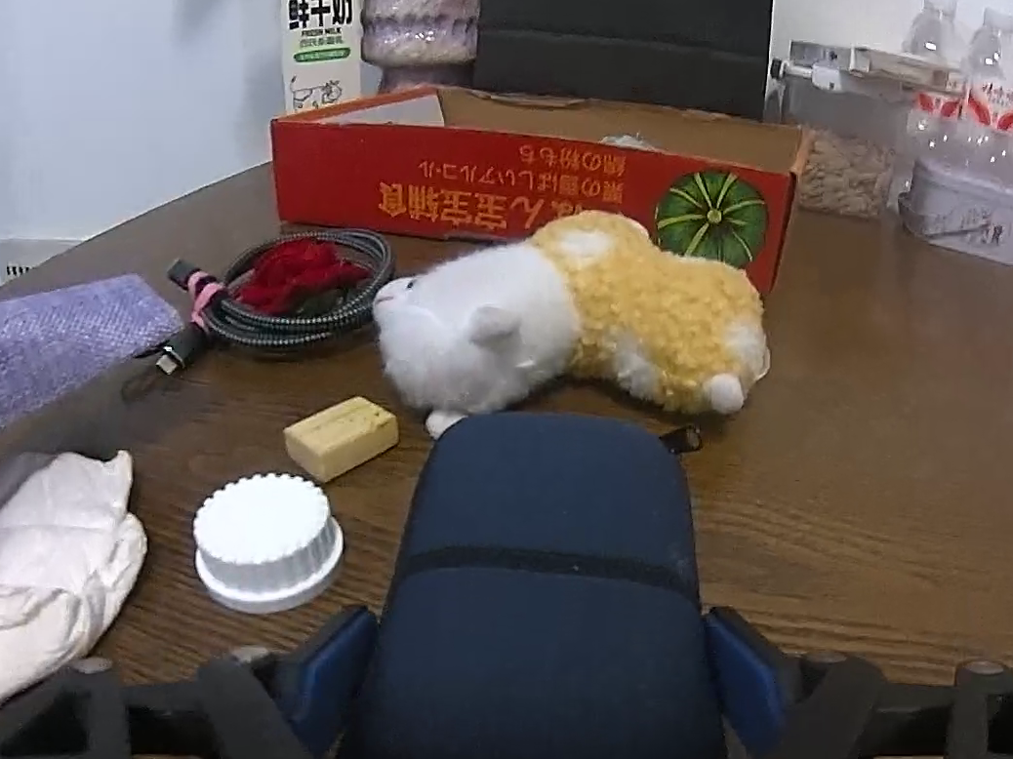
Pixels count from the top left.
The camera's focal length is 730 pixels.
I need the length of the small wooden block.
3.4 cm

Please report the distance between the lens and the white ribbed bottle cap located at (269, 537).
17.1 cm

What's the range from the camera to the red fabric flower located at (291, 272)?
28.2 cm

